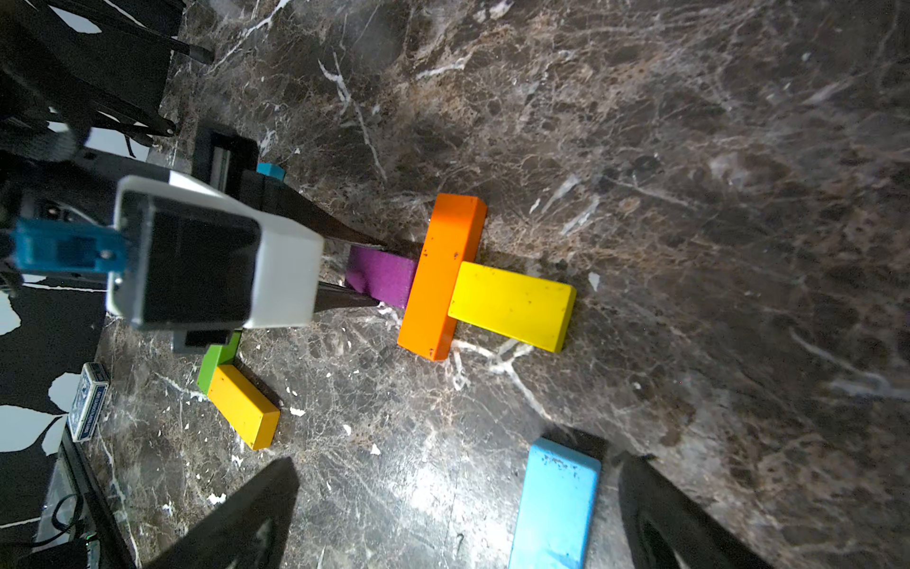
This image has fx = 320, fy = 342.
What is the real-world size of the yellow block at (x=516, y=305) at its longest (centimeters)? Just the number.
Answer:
6.1
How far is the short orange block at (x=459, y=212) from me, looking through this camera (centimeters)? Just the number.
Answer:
18.2
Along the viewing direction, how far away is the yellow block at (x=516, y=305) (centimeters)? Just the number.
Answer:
15.7
